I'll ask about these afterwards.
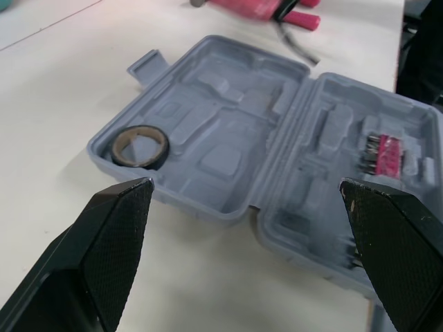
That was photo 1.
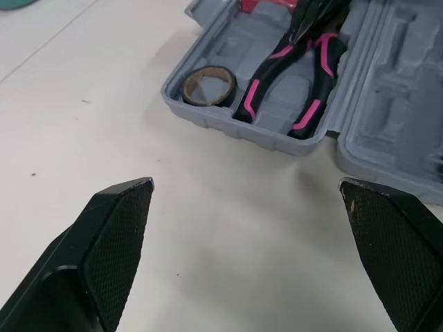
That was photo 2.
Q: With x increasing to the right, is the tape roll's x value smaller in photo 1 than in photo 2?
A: Yes.
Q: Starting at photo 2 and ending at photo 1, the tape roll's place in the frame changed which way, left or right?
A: Left.
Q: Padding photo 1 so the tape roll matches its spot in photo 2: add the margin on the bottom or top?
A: Bottom.
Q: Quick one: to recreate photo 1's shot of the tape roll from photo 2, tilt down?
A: No.
